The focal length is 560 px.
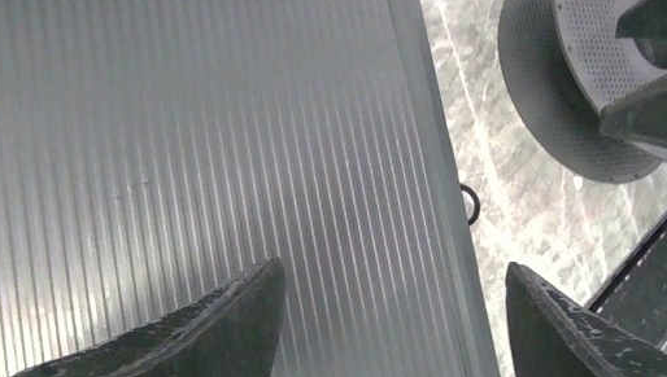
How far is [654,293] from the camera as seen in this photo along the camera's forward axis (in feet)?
1.37

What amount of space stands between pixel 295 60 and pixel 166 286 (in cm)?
10.8

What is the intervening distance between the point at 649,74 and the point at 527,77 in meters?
0.09

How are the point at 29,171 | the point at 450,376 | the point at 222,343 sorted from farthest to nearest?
1. the point at 450,376
2. the point at 29,171
3. the point at 222,343

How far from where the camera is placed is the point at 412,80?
0.26 m

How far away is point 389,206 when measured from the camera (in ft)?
0.80

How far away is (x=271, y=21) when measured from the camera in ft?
0.82

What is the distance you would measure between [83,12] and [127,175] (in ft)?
0.21

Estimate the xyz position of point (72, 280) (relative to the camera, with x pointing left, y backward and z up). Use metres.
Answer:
(0.089, -0.206, -0.032)

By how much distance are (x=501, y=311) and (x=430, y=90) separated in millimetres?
185

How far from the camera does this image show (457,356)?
235mm

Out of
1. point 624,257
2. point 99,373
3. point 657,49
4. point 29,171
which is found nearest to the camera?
point 99,373

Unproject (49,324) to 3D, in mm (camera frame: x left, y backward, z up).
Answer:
(94, -201, -46)

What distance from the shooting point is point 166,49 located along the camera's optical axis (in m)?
0.23

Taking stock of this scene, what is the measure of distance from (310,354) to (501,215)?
8.48 inches

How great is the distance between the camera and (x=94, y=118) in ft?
0.72

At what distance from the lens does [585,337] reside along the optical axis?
86 millimetres

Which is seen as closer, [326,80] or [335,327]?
[335,327]

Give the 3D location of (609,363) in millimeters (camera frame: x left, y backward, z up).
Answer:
(-40, -75, -25)

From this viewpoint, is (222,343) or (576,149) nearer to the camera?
(222,343)

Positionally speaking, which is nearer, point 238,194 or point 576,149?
point 238,194

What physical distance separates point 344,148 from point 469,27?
22.3cm

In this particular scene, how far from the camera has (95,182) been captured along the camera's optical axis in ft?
0.71
